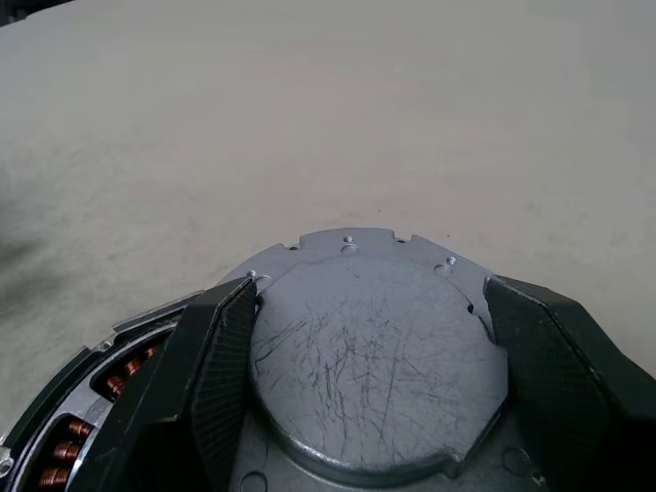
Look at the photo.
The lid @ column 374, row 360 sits eighty-eight millimetres from the camera.
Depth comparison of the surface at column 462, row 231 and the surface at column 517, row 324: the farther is the surface at column 462, row 231.
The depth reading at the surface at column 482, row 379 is eighty-four millimetres.
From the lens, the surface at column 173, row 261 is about one hundred sixty-five millimetres away.
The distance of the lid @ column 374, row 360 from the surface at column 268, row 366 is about twenty-three millimetres.
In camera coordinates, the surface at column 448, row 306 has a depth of ninety-eight millimetres.
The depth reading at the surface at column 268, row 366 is eighty-eight millimetres.
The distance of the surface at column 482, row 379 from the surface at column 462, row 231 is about eighty-three millimetres.
